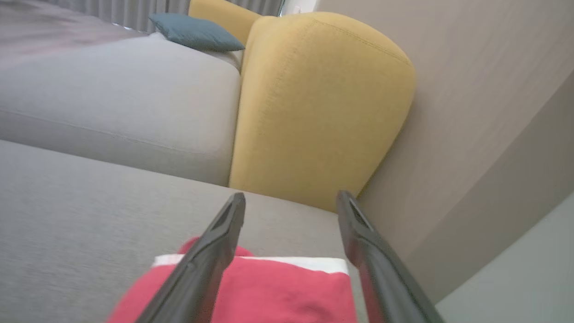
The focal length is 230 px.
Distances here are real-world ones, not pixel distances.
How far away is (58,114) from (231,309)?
534 mm

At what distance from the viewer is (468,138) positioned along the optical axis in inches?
14.24

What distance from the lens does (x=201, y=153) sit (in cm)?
51.6

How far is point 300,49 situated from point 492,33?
0.311 metres

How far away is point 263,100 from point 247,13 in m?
2.424

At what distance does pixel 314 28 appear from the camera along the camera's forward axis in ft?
1.280

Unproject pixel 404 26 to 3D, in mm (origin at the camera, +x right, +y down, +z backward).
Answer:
(299, -342, -594)

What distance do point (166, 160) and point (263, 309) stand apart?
428 millimetres

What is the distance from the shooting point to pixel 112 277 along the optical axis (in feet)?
0.620

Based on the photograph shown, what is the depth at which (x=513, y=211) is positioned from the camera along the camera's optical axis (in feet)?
1.141

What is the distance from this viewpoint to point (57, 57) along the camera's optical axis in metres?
0.602

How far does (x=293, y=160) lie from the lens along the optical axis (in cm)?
46.2

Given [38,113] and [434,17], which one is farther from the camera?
[434,17]

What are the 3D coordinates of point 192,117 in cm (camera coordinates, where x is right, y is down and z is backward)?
(-24.3, -11.3, -59.3)

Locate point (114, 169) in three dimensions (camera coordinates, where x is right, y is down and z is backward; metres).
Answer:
(-0.249, 0.011, -0.325)

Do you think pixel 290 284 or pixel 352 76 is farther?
pixel 352 76

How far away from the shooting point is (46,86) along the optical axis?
1.523 feet

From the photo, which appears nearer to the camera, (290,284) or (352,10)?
(290,284)

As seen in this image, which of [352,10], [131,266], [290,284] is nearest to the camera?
[290,284]

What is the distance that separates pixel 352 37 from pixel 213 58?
3.602ft

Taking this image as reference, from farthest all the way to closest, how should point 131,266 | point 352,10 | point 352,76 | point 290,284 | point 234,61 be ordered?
point 234,61
point 352,10
point 352,76
point 131,266
point 290,284

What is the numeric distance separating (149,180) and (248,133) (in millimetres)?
214

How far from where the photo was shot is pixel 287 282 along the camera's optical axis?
0.157 m
